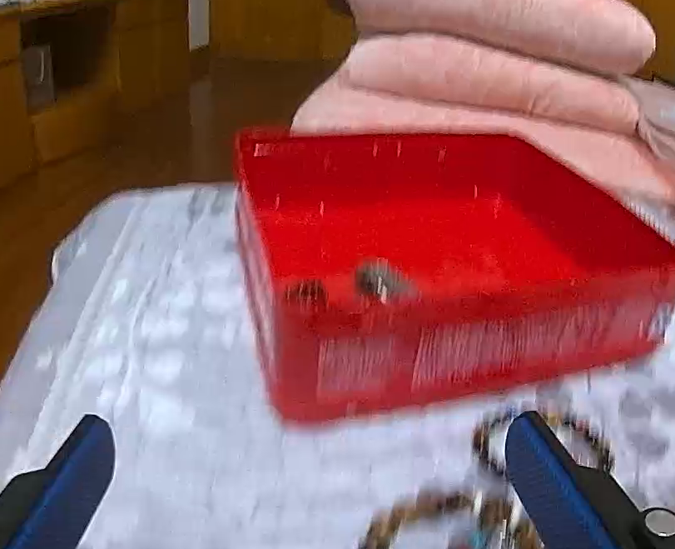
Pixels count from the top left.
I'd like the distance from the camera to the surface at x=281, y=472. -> The camera depth at the surface at x=281, y=472 is 8.0 in.
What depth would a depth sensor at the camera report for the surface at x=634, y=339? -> In this image, the depth of the surface at x=634, y=339 is roughly 10.2 in.
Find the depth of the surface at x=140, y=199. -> The surface at x=140, y=199 has a depth from the camera of 16.4 in.
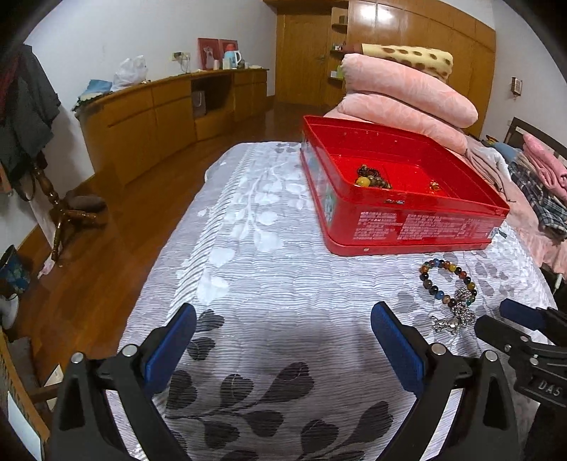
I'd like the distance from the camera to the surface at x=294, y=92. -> The camera depth at the surface at x=294, y=92 is 124.2 in.
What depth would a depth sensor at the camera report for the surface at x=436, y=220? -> In this image, the depth of the surface at x=436, y=220 is roughly 6.2 in.
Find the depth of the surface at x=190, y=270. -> The surface at x=190, y=270 has a depth from the camera of 6.5 in.
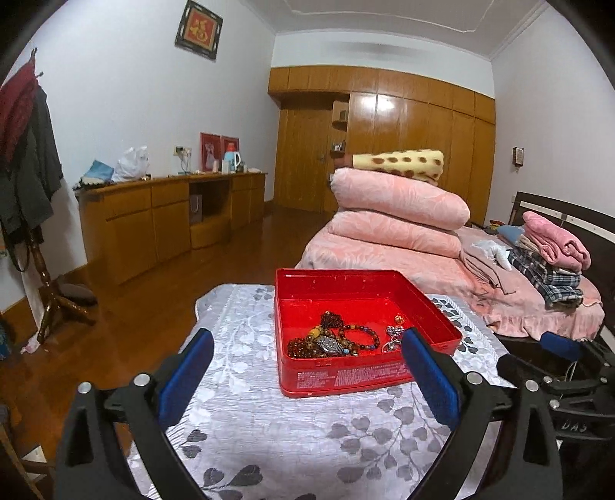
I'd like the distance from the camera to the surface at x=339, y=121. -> The camera depth at the surface at x=339, y=121 is 122.8 in.
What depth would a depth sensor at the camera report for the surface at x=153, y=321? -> In this image, the depth of the surface at x=153, y=321 is roughly 39.6 in.
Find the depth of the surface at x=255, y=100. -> The surface at x=255, y=100 has a depth from the camera of 109.3 in.
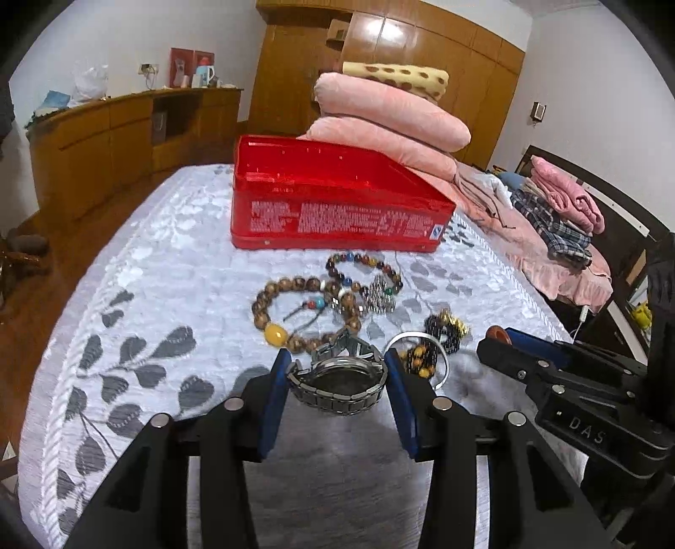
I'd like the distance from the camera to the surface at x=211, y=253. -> The camera depth at the surface at x=211, y=253 is 8.4 in.
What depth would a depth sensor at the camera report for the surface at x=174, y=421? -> In this image, the depth of the surface at x=174, y=421 is roughly 2.5 in.
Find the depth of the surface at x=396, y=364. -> The surface at x=396, y=364 has a depth from the camera of 4.1 in.
